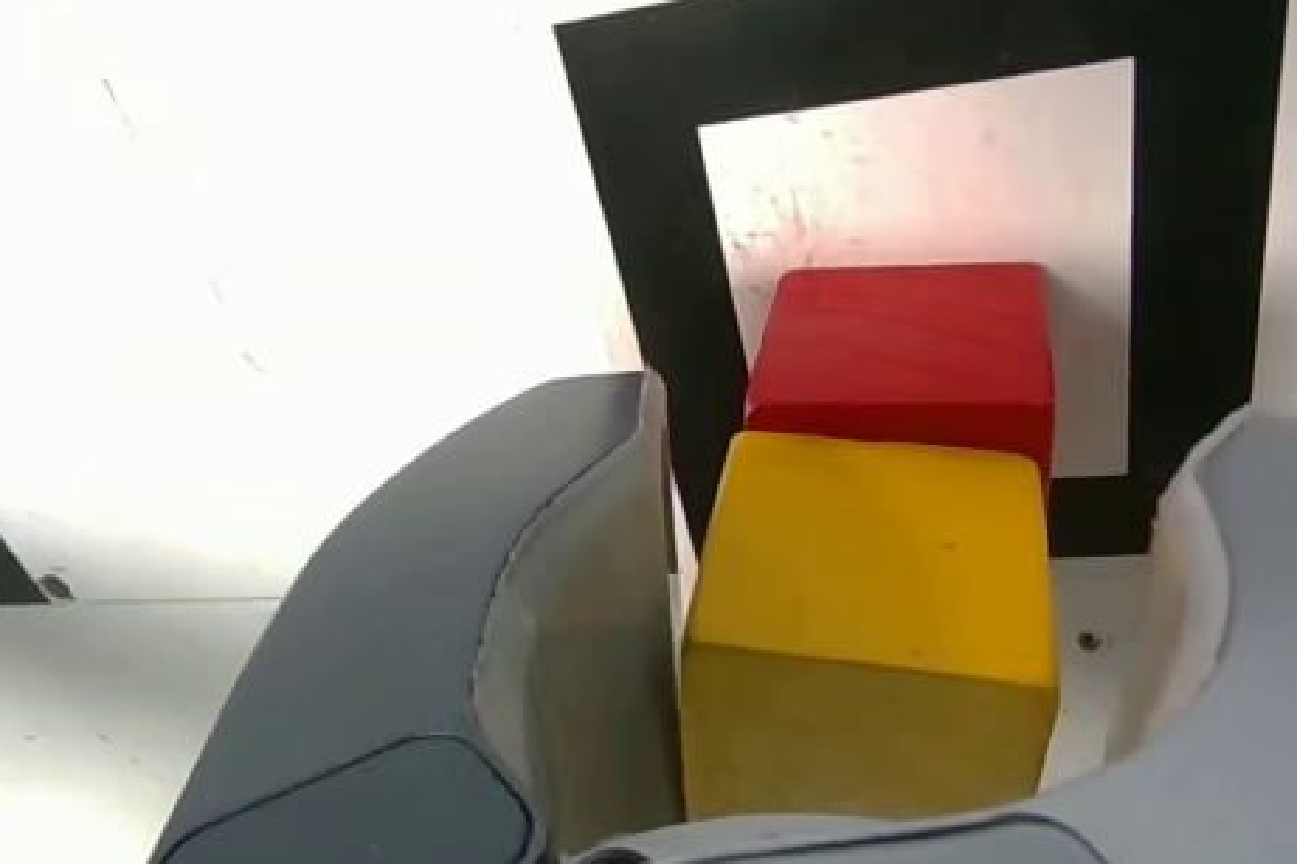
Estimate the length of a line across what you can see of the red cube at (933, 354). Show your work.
True span ≈ 4.1 cm
Opposite edges: (767, 324), (1055, 376)
Apparent span = √((1055 - 767)² + (376 - 324)²) = 293 px
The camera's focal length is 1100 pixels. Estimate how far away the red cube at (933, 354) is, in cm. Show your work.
Depth = focal length × true span / apparent span = 1100 × 4.1 / 293 = 15.4 cm
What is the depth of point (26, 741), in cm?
31.6
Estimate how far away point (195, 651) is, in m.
0.27
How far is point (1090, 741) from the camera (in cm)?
22.8
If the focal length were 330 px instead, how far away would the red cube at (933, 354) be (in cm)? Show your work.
Depth = focal length × true span / apparent span = 330 × 4.1 / 293 = 4.6 cm
